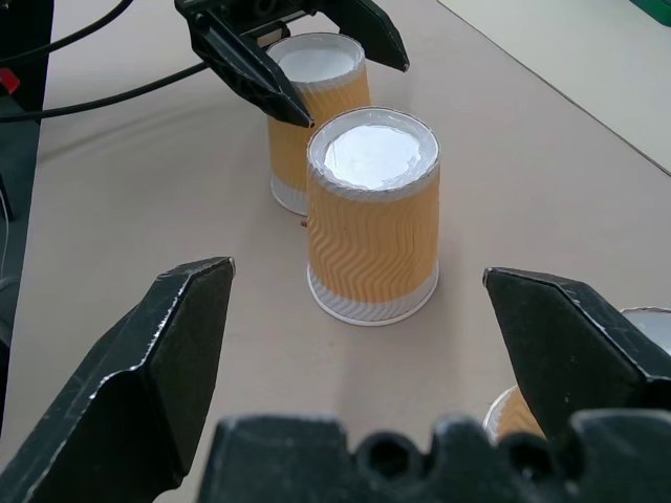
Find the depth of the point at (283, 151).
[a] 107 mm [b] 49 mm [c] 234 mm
c

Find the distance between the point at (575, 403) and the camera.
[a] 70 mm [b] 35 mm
a

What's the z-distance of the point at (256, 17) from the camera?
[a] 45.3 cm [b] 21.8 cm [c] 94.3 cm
b

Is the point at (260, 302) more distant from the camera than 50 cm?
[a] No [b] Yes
a

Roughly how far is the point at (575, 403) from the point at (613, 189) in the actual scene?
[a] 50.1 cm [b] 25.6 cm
b

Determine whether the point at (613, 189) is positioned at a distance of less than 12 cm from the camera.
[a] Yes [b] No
b

